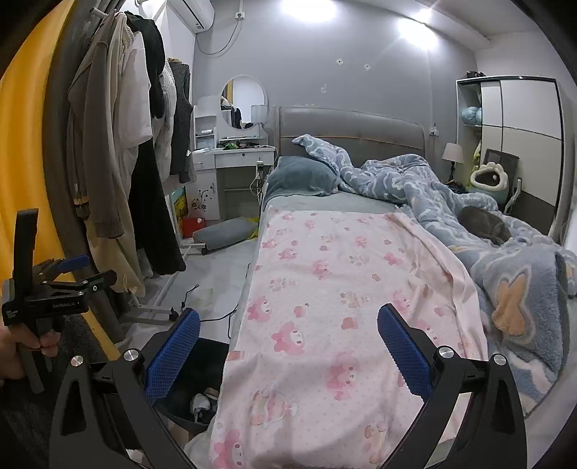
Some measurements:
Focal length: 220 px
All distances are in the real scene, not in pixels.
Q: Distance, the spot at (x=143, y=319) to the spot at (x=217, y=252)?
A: 73.3 centimetres
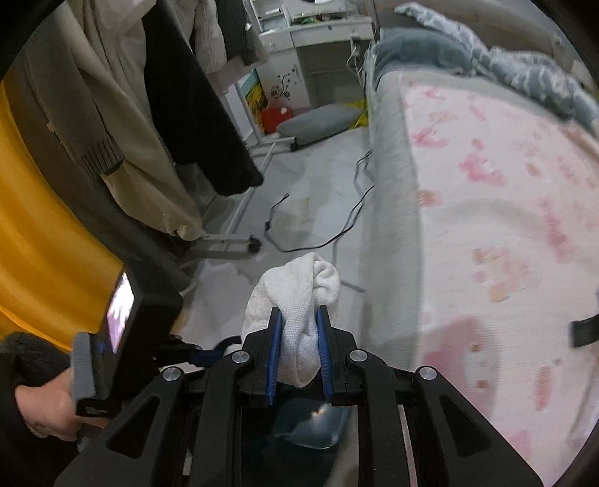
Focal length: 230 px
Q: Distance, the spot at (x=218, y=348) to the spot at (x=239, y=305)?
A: 37.4 centimetres
